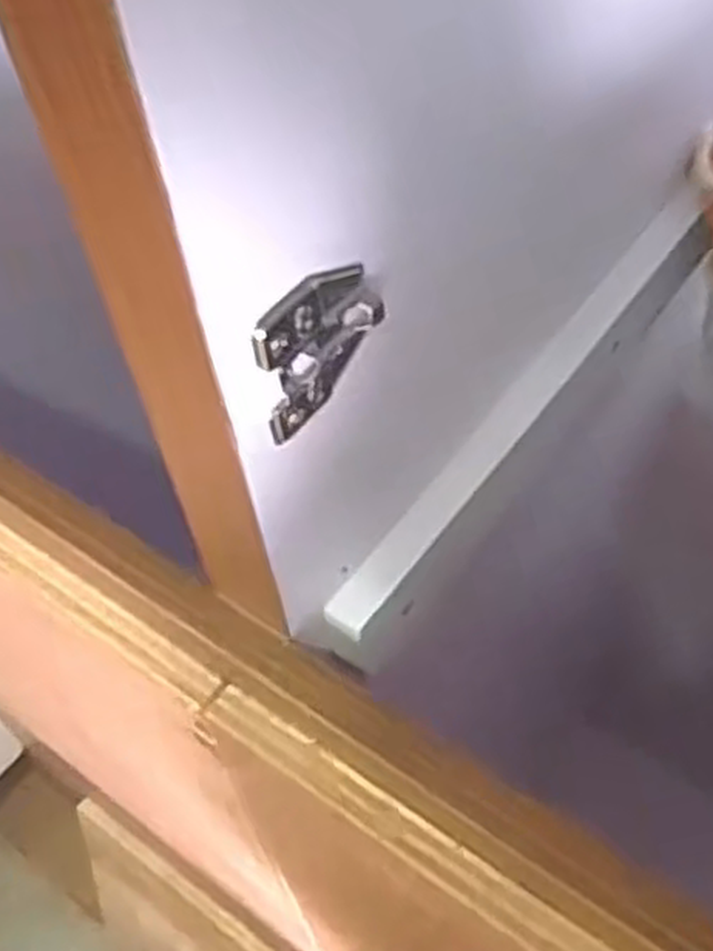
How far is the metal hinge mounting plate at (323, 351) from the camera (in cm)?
29.9
